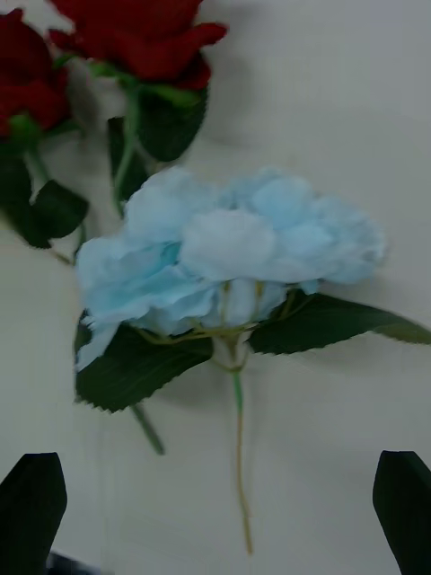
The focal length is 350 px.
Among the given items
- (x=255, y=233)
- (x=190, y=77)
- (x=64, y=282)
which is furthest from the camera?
(x=64, y=282)

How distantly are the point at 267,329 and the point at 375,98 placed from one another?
0.13 meters

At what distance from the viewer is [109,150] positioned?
0.22m

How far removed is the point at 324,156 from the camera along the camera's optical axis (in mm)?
195

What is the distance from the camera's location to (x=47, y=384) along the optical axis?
0.994 ft

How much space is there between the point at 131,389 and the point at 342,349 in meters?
0.13

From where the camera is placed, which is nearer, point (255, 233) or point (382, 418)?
point (255, 233)

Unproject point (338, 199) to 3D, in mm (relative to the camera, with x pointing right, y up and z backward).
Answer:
(69, 48, -190)

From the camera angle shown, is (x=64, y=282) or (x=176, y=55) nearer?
(x=176, y=55)

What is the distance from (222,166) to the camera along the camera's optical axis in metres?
0.21

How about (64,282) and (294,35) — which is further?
(64,282)

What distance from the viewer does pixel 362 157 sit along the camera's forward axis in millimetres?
189

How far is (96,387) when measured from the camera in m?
0.19

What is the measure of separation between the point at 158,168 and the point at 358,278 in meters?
0.14

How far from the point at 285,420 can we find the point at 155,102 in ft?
0.71

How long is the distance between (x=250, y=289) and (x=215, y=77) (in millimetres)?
133

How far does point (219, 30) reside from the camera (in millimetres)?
165

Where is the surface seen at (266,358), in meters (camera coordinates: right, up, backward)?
(0.037, -0.046, -0.234)

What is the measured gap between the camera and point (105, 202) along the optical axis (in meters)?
0.24

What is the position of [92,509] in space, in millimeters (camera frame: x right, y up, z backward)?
(-110, -205, -324)

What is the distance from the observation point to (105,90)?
0.733ft

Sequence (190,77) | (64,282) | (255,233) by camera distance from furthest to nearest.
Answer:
(64,282) > (190,77) > (255,233)

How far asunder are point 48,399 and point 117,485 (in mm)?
97
